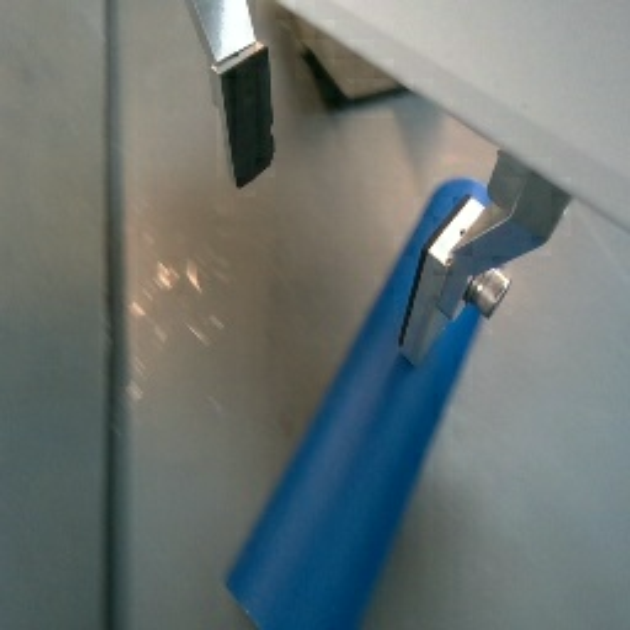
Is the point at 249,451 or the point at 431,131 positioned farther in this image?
the point at 431,131

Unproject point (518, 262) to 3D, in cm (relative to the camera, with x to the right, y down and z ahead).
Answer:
(10.8, -2.0, 19.7)

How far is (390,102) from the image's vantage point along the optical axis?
0.251 metres

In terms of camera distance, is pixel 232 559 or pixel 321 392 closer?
pixel 232 559

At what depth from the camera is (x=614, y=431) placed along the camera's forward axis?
0.525 ft

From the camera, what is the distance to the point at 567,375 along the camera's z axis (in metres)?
0.171

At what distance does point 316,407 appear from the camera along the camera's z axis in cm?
16.8

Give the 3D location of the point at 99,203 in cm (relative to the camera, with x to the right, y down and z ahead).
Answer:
(-11.2, -4.5, 20.4)

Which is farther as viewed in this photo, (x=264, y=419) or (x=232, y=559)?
(x=264, y=419)

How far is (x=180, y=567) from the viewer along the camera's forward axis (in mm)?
143

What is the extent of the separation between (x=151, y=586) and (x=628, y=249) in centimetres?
25.3

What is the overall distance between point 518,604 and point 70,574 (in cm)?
15.6

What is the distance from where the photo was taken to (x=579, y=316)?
0.183 meters

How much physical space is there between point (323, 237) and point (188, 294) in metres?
0.074

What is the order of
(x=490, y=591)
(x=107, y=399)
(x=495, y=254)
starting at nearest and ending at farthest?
(x=495, y=254) < (x=490, y=591) < (x=107, y=399)

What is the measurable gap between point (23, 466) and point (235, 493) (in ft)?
0.242

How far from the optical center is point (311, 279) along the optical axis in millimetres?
195

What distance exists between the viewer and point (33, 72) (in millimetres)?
211

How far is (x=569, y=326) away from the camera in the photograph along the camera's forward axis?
18.1cm

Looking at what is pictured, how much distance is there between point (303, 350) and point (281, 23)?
21.4cm

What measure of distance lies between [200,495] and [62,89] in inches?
7.65

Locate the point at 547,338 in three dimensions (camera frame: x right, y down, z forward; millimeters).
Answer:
(112, 8, 179)

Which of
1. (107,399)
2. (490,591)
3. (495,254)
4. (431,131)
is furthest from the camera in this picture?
(431,131)
